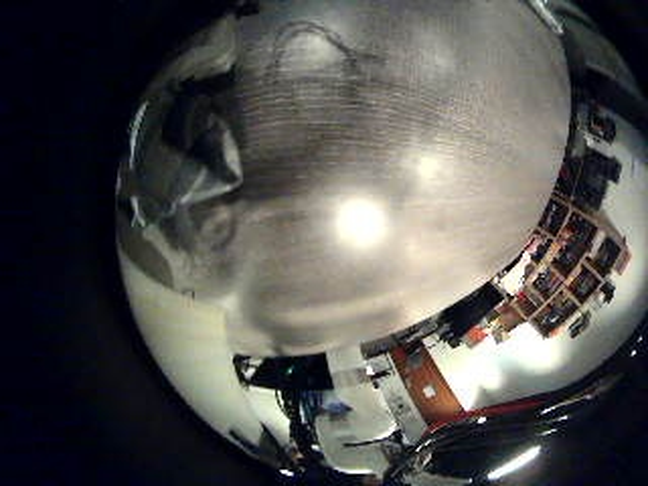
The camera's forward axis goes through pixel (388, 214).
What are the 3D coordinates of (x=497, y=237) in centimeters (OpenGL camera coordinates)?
(17.9, -4.0, -21.7)

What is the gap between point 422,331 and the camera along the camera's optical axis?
149.4 cm

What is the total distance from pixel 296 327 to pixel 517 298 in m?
2.413

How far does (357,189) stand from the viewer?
9.4 centimetres

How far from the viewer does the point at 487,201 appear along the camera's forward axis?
0.154 metres

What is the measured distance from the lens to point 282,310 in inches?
4.91

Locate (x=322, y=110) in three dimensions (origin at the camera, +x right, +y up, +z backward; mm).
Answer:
(-34, 54, -65)

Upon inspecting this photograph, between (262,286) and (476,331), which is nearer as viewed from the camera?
(262,286)

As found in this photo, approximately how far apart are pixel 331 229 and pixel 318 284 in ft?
0.204

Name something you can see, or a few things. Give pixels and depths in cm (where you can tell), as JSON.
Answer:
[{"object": "bare tabletop", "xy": [365, 183], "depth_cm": 9.4}, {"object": "garment", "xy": [183, 175]}]

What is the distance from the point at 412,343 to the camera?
2558 mm

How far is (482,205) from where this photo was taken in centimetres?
15.4

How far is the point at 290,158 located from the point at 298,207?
3.0cm

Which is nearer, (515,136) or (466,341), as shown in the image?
(515,136)

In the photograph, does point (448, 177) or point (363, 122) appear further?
point (448, 177)

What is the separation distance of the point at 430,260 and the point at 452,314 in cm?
296.0

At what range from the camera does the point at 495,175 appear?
0.454ft

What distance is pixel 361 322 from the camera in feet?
0.626
